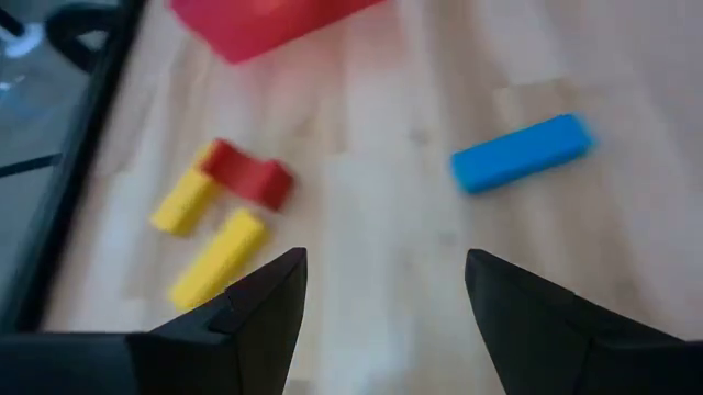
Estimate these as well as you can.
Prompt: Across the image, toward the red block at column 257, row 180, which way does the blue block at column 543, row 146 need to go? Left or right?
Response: left

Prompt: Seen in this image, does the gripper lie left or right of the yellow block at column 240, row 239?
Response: right

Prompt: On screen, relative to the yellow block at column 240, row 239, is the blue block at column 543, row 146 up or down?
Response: up

